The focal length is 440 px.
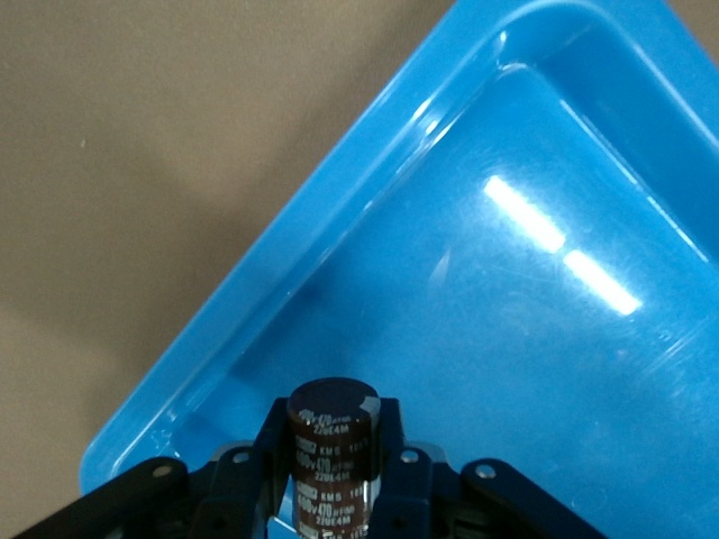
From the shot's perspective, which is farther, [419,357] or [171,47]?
[419,357]

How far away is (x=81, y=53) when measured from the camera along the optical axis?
0.477ft

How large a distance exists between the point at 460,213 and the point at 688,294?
0.320ft

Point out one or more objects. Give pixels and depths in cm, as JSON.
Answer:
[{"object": "capacitor", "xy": [330, 460], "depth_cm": 13.0}]

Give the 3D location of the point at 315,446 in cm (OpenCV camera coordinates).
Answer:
(-1.4, 5.1, 13.0)

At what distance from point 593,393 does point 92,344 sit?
0.211 m

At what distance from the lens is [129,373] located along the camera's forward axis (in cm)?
18.4

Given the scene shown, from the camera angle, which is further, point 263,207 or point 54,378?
point 54,378

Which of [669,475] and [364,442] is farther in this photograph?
[669,475]

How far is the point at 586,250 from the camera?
163mm

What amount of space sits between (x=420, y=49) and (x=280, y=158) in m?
0.063

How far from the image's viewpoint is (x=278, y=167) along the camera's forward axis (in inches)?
6.20

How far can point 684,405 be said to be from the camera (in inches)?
7.33

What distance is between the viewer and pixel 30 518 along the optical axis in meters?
0.209

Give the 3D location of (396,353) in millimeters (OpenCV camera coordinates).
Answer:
(13, 32, 177)

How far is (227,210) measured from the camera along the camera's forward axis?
16.2 cm

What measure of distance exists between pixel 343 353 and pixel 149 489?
87mm

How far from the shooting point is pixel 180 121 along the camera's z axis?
15.2 cm
